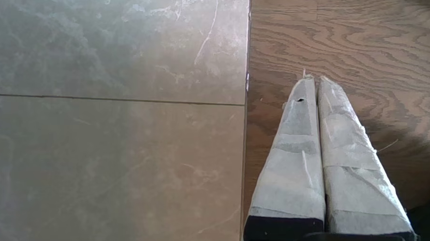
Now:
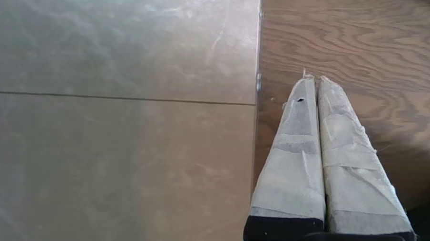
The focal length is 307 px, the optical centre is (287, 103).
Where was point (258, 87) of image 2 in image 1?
[247, 87]
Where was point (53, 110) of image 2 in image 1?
[41, 112]
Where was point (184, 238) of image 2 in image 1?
[174, 240]
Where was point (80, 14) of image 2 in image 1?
[68, 15]
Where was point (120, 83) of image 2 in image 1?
[108, 84]
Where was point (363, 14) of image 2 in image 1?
[352, 13]
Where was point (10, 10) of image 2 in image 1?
out of view
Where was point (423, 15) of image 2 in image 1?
[412, 14]
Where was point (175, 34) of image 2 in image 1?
[164, 34]
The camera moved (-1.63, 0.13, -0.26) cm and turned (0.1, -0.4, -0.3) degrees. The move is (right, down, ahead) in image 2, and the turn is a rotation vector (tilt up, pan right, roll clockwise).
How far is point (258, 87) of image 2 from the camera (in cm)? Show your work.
Same point in image 1: (247, 87)
Lens distortion: small
Corrected for the turn = (247, 87) rotated by (-0.1, 0.4, 0.3) degrees = (249, 87)
Shift in x = 249 - 258 = -9 px, too small to triangulate
Depth ≈ 61.0 cm
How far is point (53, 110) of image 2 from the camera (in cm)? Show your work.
Same point in image 1: (41, 112)
Lens distortion: small
Corrected for the turn = (41, 112) rotated by (-0.1, 0.4, 0.3) degrees = (44, 111)
Shift in x = 44 - 53 = -9 px, too small to triangulate
Depth ≈ 62.6 cm
